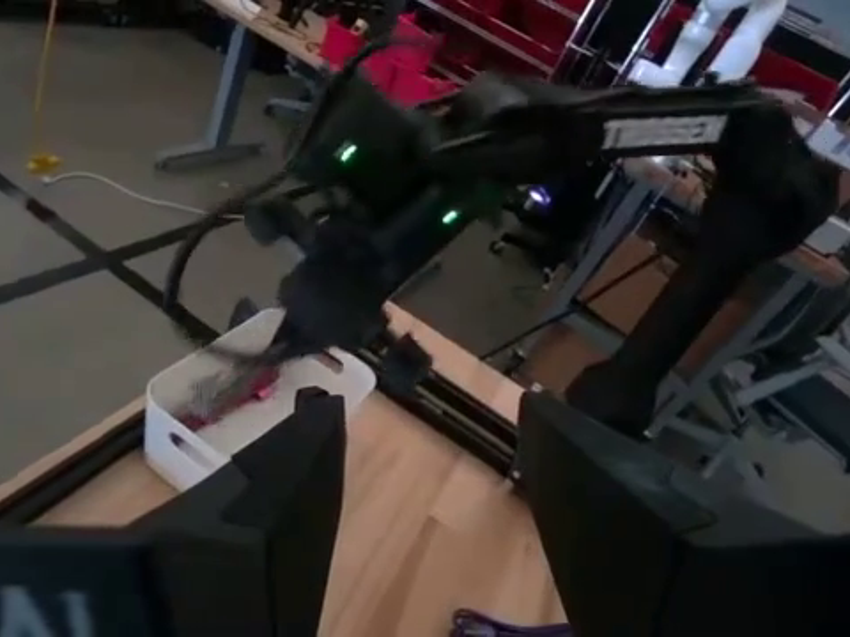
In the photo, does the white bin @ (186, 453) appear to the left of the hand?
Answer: yes
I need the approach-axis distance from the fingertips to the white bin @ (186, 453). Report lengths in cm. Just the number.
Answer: 28.8
